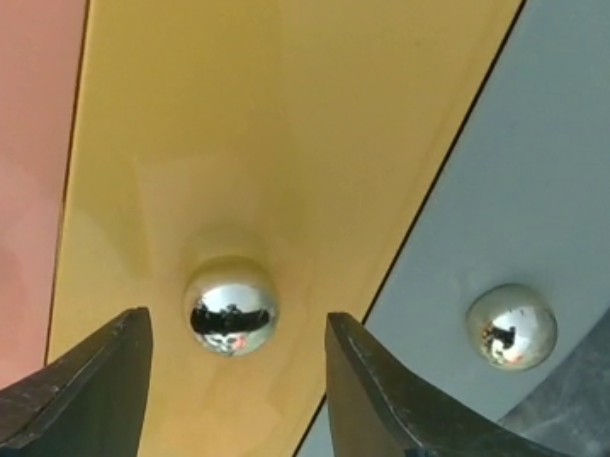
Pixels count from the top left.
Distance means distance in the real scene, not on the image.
line length pixel [503, 177] to pixel [182, 196] - 0.075 m
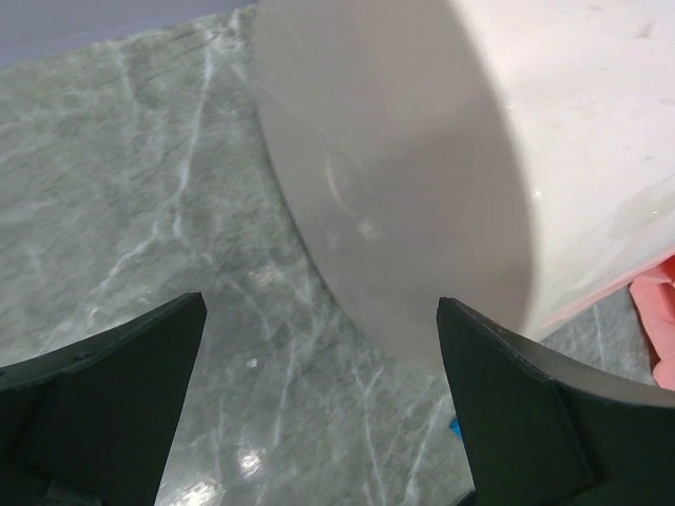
line length pixel [88, 448] to pixel [362, 155] - 0.154 m
